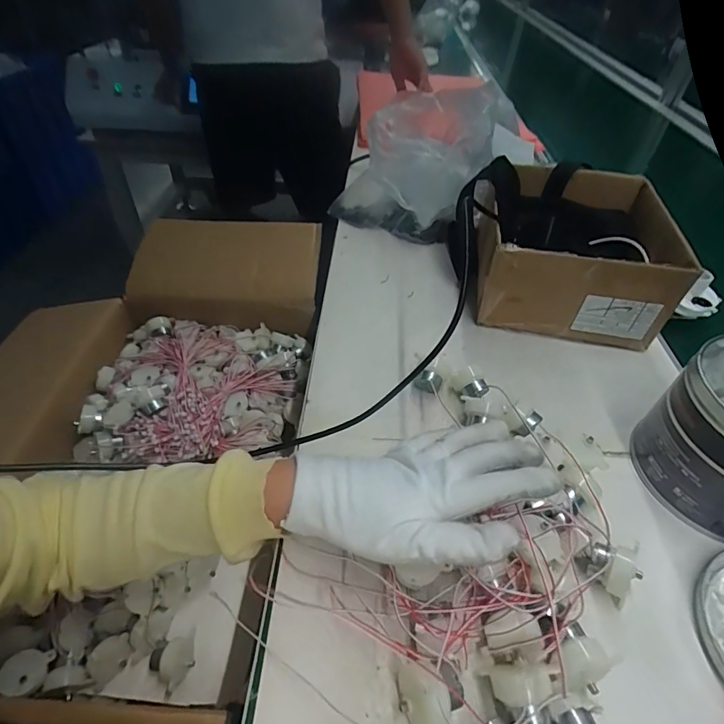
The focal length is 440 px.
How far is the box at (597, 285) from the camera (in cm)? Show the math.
Opposite edges: (477, 268), (703, 269)
Actual size ≈ 26.8 cm
Size in the image = sqrt((703 - 477)^2 + (269 - 268)^2) = 226 px
Distance = focal length * actual size / size in the image = 440 * 26.8 / 226 = 52.2 cm
